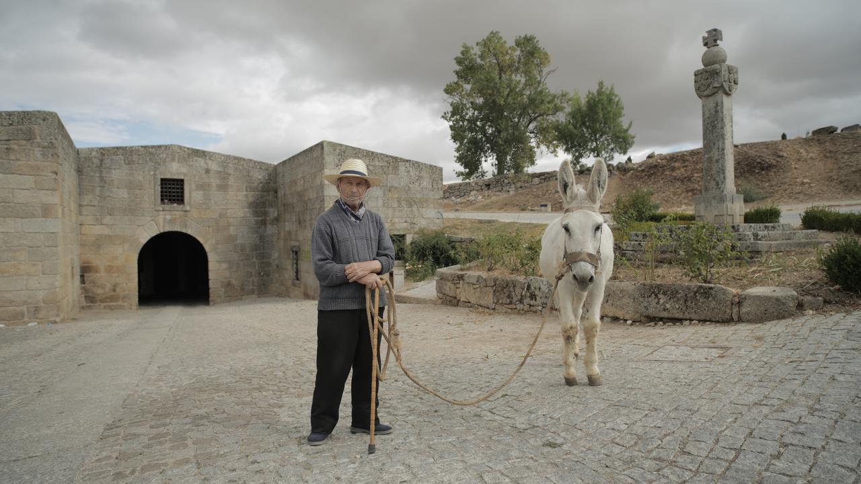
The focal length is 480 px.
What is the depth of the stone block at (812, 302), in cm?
601.2
